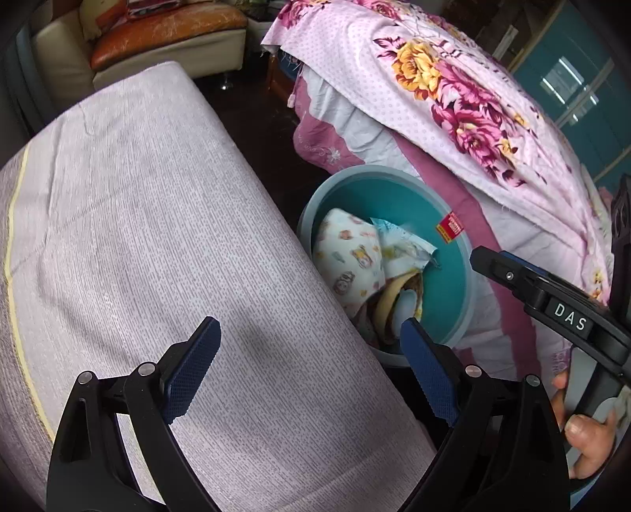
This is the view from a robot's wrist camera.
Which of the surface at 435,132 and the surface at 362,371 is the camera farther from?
the surface at 435,132
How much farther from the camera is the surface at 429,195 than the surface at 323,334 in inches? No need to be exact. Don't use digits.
six inches
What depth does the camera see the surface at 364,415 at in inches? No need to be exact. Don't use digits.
five inches
